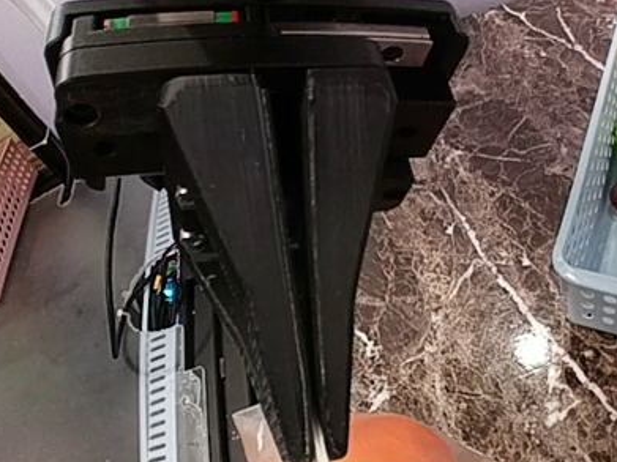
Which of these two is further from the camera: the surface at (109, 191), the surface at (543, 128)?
Of the surface at (109, 191) and the surface at (543, 128), the one farther from the camera is the surface at (109, 191).
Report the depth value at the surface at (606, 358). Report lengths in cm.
Looking through the camera, the surface at (606, 358) is about 31.6cm away.
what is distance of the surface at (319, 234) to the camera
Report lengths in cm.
The camera depth at the surface at (319, 234) is 10.2cm.
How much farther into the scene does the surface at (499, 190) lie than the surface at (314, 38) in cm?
Behind the surface at (314, 38), at a greater camera distance, sits the surface at (499, 190), by 32.8cm.
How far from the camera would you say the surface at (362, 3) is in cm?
Measured from the camera, the surface at (362, 3) is 11.9cm away.
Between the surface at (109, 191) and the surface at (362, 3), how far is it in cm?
The straight-line distance between the surface at (362, 3) and the surface at (109, 191) is 62.6cm.
